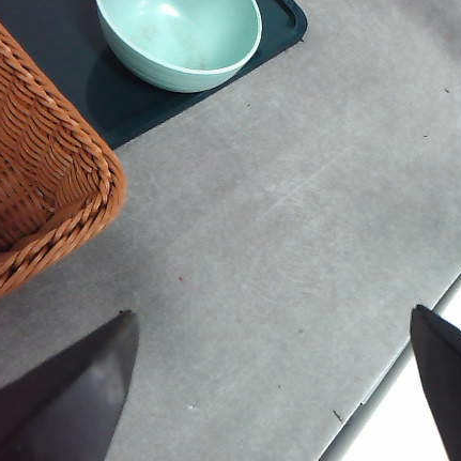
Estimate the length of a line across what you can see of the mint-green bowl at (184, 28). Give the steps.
Actual size ≈ 11.8 cm
Edge pixels: (101, 19), (260, 19)
Size in the image = 260 - 101 = 159 px
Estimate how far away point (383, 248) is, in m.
0.401
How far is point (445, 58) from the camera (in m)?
0.534
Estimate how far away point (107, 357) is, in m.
0.102
